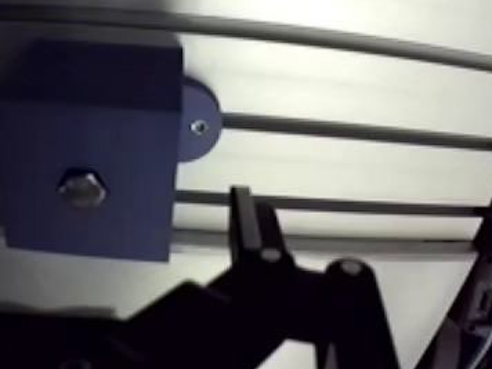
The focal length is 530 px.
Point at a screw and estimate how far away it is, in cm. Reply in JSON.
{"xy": [80, 188], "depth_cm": 20.7}
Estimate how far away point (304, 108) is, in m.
0.271
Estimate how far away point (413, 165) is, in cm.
29.0
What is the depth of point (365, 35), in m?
0.251
